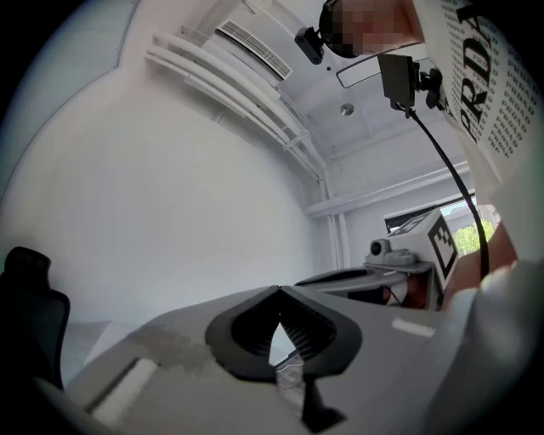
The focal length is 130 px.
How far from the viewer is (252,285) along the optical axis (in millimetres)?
1046

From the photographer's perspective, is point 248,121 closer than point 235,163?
No

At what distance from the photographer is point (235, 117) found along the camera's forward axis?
1427 mm

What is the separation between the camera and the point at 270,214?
144.7 cm

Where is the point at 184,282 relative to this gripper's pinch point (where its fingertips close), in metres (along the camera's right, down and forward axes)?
(-0.600, 0.380, 0.581)

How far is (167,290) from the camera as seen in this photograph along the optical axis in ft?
1.97

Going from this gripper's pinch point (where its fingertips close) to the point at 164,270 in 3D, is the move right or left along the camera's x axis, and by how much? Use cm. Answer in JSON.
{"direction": "left", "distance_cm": 69.3}

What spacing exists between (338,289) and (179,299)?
0.97 metres

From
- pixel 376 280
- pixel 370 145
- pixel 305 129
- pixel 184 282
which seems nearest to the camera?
pixel 376 280

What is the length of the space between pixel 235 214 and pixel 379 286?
112.2 centimetres

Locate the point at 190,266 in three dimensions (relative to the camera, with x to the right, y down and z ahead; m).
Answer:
(-0.565, 0.337, 0.754)

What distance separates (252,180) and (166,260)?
1083 mm

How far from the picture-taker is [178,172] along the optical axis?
826mm

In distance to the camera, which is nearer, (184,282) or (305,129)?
(184,282)

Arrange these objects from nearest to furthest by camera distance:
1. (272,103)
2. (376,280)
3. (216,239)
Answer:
(376,280) < (216,239) < (272,103)

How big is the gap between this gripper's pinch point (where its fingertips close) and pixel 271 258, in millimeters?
1237

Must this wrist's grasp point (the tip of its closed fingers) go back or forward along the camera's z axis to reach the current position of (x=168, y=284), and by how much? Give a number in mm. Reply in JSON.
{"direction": "forward", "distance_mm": 508}

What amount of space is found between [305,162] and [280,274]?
1633mm

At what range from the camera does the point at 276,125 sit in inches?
54.04

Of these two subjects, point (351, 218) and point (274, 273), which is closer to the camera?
point (274, 273)

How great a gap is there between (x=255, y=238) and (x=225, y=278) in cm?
45.3

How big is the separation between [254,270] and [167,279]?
0.69m

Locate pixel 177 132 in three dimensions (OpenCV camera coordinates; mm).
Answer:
(-859, -757, 856)

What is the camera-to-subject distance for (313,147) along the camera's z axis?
5.451 ft

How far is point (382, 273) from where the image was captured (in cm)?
11.2

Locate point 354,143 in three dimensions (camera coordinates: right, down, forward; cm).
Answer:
(151.2, -138.3, 196.8)

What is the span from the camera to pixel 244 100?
107.0 centimetres
